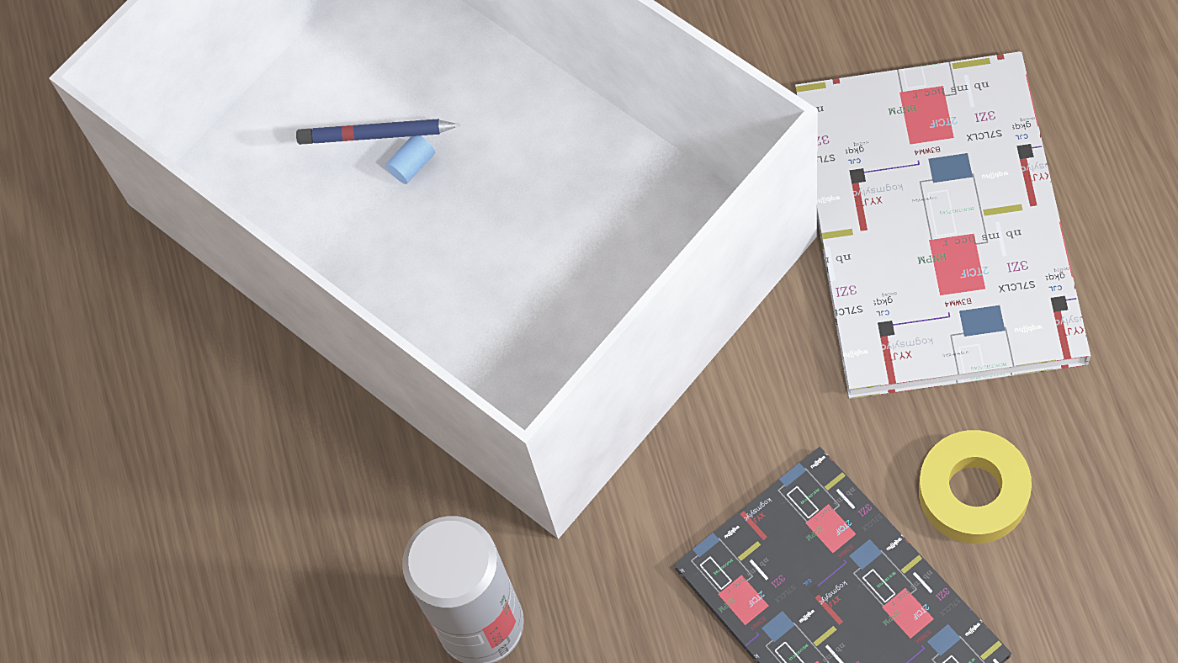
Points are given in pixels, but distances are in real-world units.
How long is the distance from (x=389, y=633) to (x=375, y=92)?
1.237 feet

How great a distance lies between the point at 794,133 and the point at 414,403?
0.283 metres

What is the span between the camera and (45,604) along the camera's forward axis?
4.497ft

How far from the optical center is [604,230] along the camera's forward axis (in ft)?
4.706

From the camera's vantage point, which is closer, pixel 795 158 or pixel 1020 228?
pixel 795 158

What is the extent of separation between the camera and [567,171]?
1.454 metres

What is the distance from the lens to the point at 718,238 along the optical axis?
1.260 metres

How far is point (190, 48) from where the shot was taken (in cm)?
141.6

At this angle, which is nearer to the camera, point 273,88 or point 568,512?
point 568,512

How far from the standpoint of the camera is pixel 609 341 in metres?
1.221

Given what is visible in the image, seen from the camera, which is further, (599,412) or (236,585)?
(236,585)

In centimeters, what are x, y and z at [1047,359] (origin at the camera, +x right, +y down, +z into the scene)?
(28.3, 1.7, 135.7)

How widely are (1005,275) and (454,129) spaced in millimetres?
377

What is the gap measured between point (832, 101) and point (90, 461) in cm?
53.4

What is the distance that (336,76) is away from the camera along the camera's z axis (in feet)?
4.918

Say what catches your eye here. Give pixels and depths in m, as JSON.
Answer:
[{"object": "book", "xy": [830, 580], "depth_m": 1.320}]

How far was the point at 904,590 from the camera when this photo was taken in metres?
1.313

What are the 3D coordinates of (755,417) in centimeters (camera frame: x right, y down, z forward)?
(10.4, 5.4, 137.7)
